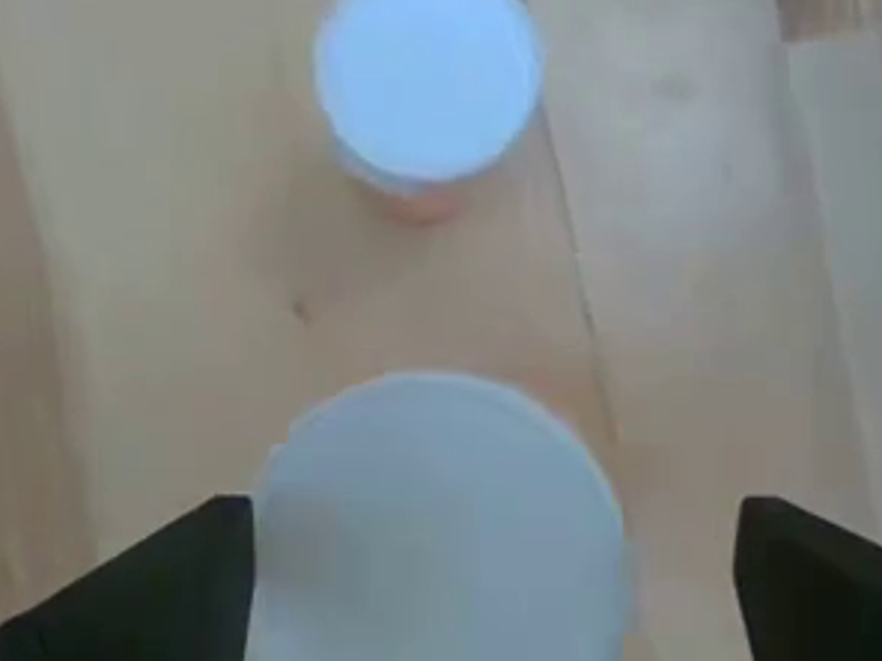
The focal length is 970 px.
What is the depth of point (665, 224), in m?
0.176
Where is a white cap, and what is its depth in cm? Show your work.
Location: (427, 58)
Edges: (324, 115), (531, 23)
Span in the image = √((531 − 324)² + (115 − 23)²) = 227 px
Physical span ≈ 2.7 cm
Depth = focal length × physical span / span in the image = 970 × 2.7 / 227 = 11.5 cm
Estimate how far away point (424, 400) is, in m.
0.114
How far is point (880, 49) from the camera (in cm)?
17.3
